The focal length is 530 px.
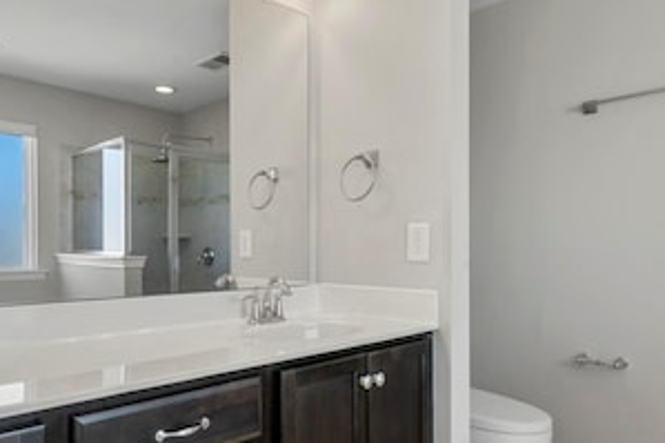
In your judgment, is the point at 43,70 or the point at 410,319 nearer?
the point at 43,70

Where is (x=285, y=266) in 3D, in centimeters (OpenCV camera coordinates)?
(-18, 18, 196)

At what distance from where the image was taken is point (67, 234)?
1435 mm

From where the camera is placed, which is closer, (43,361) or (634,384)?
(43,361)

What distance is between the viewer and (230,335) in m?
1.66

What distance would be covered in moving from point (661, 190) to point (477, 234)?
84cm

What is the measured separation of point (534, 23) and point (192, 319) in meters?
2.13

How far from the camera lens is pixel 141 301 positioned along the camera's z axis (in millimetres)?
1576

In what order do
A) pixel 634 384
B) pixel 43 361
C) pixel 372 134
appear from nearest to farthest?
pixel 43 361 < pixel 372 134 < pixel 634 384

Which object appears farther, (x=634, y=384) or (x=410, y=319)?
(x=634, y=384)

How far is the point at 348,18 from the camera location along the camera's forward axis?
6.54 feet

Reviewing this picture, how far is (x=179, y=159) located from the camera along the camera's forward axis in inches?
68.5

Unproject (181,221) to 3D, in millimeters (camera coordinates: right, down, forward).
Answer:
(-503, 9, 1731)

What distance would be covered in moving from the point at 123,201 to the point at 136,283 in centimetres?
25

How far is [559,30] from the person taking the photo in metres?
2.58

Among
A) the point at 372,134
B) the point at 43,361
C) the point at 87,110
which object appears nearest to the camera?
the point at 43,361

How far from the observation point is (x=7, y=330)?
128cm

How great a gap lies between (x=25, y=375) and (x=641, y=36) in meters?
2.58

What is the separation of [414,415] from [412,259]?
1.62ft

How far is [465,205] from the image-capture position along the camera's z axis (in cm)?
174

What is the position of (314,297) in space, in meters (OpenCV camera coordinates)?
(-0.07, 0.30, 2.00)

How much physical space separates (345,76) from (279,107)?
0.27 metres

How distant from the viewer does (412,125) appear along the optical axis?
5.82 feet
